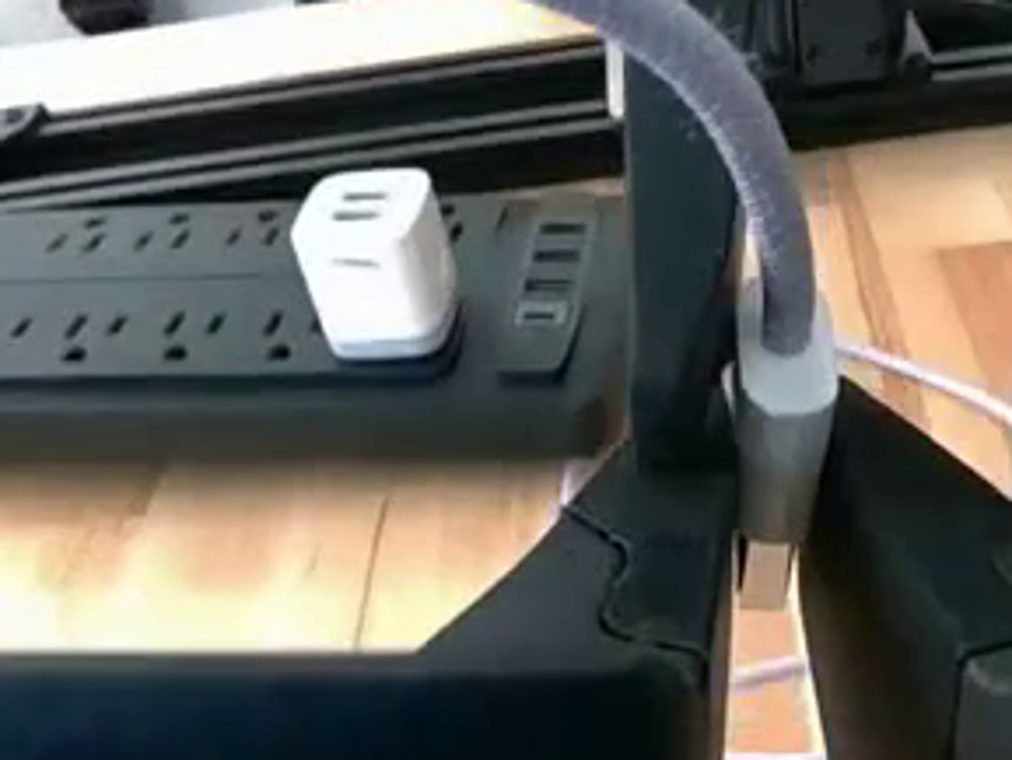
Q1. Estimate, in the real 3D scene, the distance from the white charger near (372, 260) to the black power strip near (162, 292). I need it in centimetres. Digits only.
A1. 8.9

Q2. With the gripper opened to 2.3 cm, will the white charger near (372, 260) fit between the fingers? Yes or no?
A2. no

Q3. Need depth of the white charger near (372, 260) from the camera. I need it in centimetres. Digits only.
A3. 28.9

